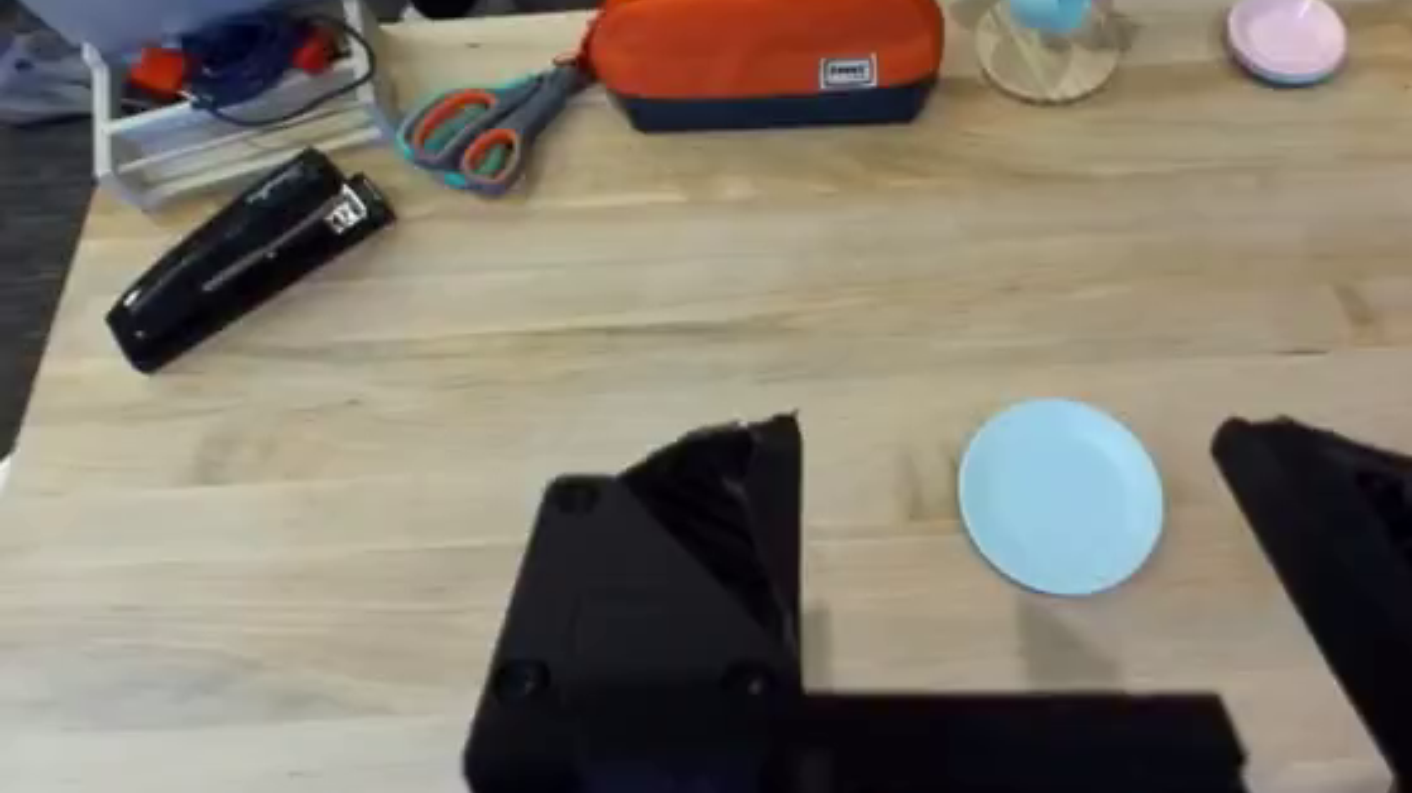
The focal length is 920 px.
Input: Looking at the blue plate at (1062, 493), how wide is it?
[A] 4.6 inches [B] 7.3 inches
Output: A
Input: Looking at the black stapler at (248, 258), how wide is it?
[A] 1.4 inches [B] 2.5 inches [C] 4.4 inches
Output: B
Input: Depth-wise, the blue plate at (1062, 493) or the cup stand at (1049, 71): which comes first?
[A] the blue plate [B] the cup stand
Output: A
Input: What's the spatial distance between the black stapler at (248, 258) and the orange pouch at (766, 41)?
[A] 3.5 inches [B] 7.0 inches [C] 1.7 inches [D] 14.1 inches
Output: D
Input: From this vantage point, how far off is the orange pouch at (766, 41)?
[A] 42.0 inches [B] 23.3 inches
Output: B
